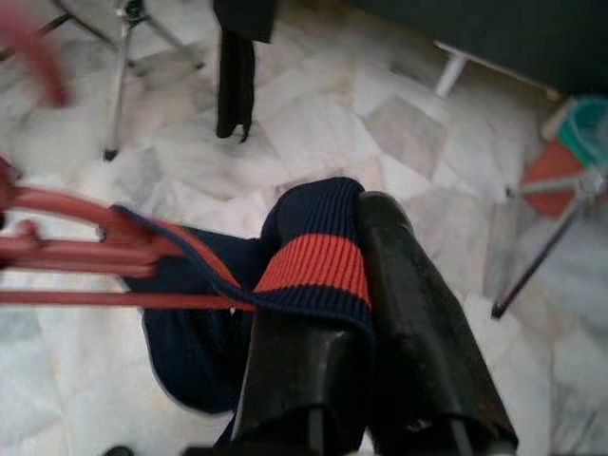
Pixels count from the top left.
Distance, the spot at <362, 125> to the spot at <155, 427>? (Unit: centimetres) 97.9 cm
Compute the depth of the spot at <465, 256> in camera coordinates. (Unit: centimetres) About 103.4 cm from the camera.
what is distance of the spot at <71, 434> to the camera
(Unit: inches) Its depth is about 28.5 in.
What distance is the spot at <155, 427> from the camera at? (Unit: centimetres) Looks like 74.8 cm.
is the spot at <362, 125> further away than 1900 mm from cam no
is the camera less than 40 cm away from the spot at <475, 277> no
